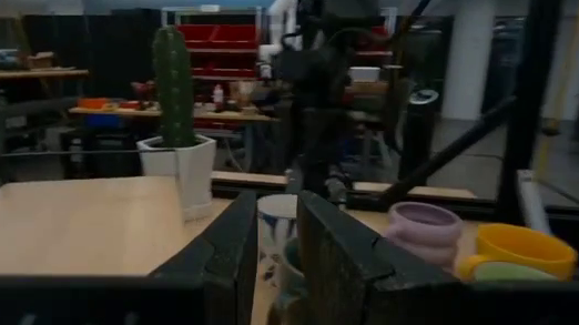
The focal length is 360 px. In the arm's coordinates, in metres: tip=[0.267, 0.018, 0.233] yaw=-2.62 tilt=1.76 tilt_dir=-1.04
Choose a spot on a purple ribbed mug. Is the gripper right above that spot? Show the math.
Purple ribbed mug: pixel (423, 231)
Going straight down, the gripper lands: below the image
Offset right in the image ≈ 0.197 m
Offset up in the image ≈ 0.291 m
Image right, in the arm's axes = (cos(yaw), sin(yaw)) = (cos(-2.62), sin(-2.62)) = (-0.867, -0.498)
Image up, in the arm's axes = (-sin(yaw), cos(yaw)) = (0.498, -0.867)
Move = offset right × image right + offset up × image up = 0.197 × (-0.867, -0.498) + 0.291 × (0.498, -0.867) = (-0.026, -0.350) m
New position = tip + move = (0.267, 0.018) + (-0.026, -0.350) = (0.241, -0.332) m
Length of the move = √((-0.026)² + (-0.350)²) = 0.351 m
Lined up (within 0.02 m)? 0.351 ≥ 0.02, so no
